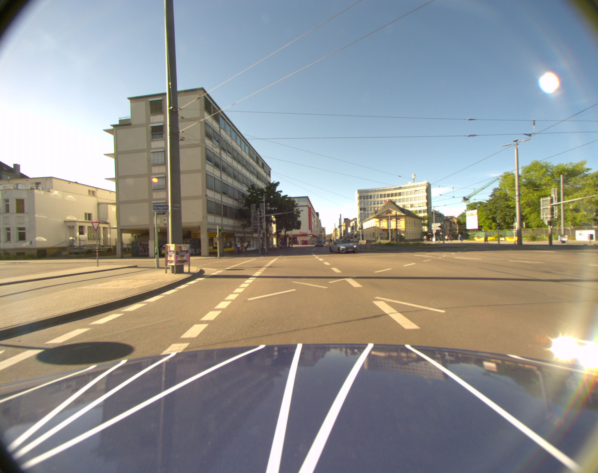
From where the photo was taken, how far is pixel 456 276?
336 inches

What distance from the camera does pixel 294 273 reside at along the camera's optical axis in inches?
389

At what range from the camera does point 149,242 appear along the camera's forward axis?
25.3 m

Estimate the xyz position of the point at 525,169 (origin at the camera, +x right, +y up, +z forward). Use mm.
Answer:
(66156, 20340, 61565)

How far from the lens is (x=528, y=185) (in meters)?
59.6

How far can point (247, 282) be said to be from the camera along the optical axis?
819 cm

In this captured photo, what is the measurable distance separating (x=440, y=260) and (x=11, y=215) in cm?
4940

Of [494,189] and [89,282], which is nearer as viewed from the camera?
[89,282]

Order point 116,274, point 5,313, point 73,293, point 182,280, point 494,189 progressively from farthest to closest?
point 494,189 > point 116,274 > point 182,280 > point 73,293 > point 5,313

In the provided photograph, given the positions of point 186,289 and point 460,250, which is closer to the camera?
point 186,289

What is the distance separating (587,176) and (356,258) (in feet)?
240

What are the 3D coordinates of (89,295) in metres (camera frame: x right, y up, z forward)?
(-6.03, -1.61, 6.02)

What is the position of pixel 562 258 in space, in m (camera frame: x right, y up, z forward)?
(16.65, -1.22, 13.35)

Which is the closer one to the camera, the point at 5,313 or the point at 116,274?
the point at 5,313

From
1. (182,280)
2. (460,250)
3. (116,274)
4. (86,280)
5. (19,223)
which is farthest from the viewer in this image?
(19,223)

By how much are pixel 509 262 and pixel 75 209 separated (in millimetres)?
51594

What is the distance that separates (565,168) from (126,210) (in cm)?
9610

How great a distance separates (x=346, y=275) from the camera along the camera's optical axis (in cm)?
934

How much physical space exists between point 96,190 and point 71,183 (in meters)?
3.65

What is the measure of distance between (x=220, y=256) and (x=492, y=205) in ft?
277

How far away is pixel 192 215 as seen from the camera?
80.7 ft

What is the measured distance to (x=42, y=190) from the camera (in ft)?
99.2

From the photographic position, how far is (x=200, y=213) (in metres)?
24.5
